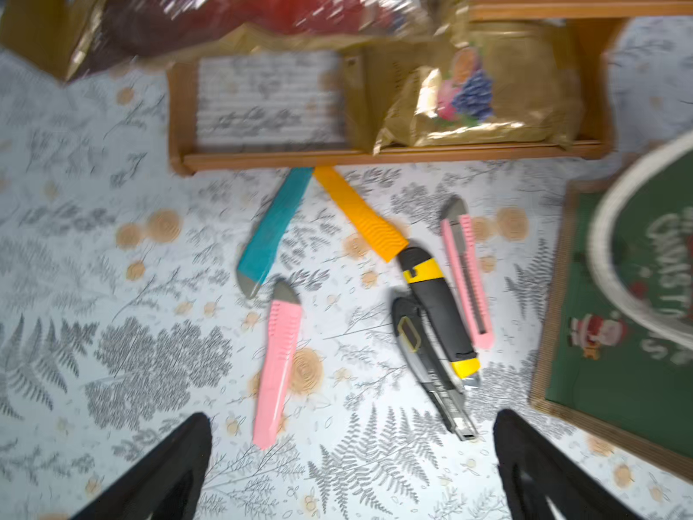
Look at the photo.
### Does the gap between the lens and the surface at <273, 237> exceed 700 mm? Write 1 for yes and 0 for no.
0

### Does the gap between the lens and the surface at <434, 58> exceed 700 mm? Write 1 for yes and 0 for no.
0

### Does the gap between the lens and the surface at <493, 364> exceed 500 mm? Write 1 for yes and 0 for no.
0

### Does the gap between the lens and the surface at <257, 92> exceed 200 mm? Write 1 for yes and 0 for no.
1

